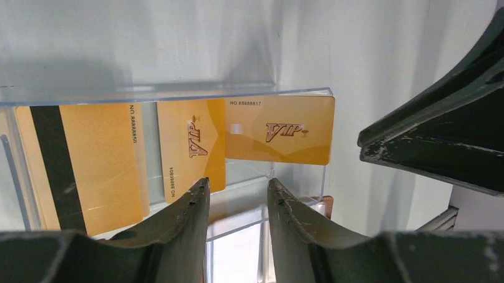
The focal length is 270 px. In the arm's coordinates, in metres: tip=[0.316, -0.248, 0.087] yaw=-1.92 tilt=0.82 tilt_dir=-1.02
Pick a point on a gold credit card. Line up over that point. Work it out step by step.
Gold credit card: pixel (189, 119)
Where the gripper would land: (185, 154)
Error right in the image ≈ 0.006 m
Error up in the image ≈ 0.028 m
Image right, in the arm's axes = (cos(yaw), sin(yaw)) = (cos(-1.92), sin(-1.92)) = (-0.342, -0.940)
Image up, in the arm's axes = (-sin(yaw), cos(yaw)) = (0.940, -0.342)
Move = error right × image right + error up × image up = 0.006 × (-0.342, -0.940) + 0.028 × (0.940, -0.342) = (0.024, -0.015) m
New position = tip + move = (0.316, -0.248) + (0.024, -0.015) = (0.340, -0.263) m
Distance to move = √(0.024² + (-0.015)²) = 0.028 m
Lined up to begin with (within 0.02 m)? 0.028 ≥ 0.02, so no
